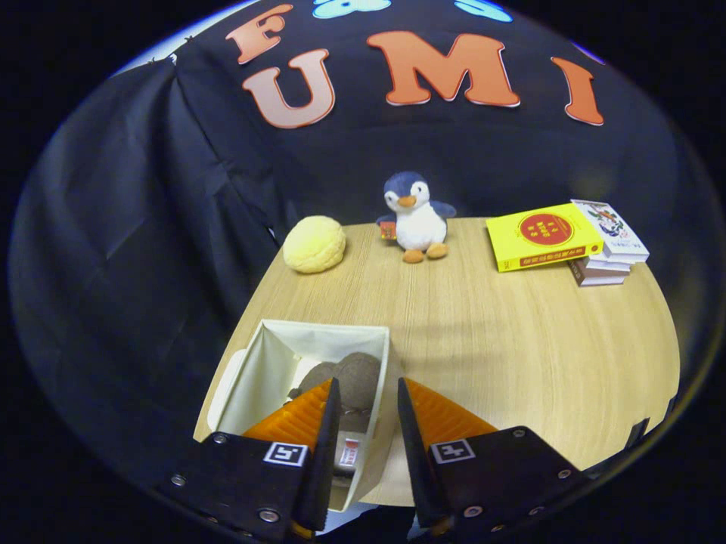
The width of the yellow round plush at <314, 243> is 0.16 meters.
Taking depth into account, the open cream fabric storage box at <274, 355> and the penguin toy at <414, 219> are 0.41 meters apart.
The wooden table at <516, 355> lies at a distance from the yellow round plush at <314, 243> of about 0.50 meters.
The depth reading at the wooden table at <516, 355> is 0.35 meters.
